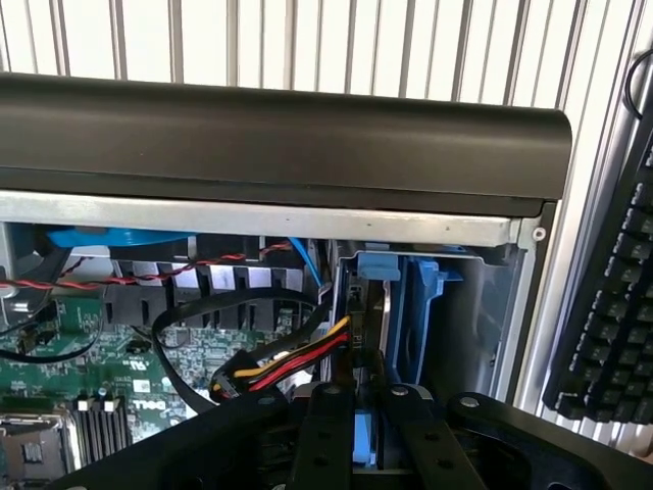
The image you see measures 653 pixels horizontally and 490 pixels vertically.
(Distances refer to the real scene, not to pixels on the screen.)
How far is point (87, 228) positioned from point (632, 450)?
49.0cm

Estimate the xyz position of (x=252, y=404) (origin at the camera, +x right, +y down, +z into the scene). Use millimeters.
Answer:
(-18, 38, 98)

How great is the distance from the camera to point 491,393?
0.170 metres

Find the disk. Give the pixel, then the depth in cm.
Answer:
[411, 311], 20.7 cm

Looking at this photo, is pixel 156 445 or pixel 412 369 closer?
pixel 156 445

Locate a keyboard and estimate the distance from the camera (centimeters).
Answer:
(621, 305), 29.9 centimeters

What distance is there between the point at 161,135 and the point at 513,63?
10.34 inches

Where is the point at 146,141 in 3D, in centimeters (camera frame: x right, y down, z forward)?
(-5.8, -3.5, 13.0)

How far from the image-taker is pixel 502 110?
137 mm

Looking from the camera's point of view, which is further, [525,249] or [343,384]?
[525,249]

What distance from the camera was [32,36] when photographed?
0.274 m

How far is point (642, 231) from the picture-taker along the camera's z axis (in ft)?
0.925

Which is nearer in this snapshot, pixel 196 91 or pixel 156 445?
pixel 156 445

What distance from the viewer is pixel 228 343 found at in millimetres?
317

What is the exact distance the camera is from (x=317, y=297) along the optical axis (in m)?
0.219

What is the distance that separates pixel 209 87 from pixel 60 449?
354 millimetres

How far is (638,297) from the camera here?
0.988 feet

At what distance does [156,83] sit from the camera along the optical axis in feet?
0.435

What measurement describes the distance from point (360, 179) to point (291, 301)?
4.50 inches
